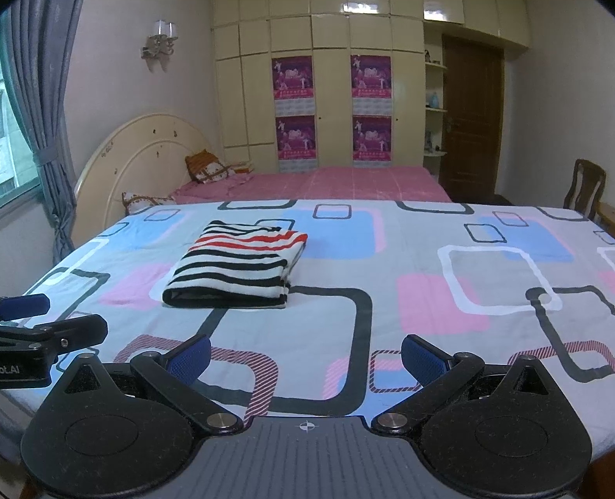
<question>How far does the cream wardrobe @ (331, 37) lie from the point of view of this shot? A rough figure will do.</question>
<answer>2.3 m</answer>
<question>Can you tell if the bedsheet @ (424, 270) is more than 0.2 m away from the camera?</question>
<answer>Yes</answer>
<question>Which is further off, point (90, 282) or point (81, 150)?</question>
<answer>Point (81, 150)</answer>
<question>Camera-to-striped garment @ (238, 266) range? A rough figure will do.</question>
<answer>0.5 m</answer>
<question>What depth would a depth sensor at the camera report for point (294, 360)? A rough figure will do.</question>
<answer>0.4 m</answer>
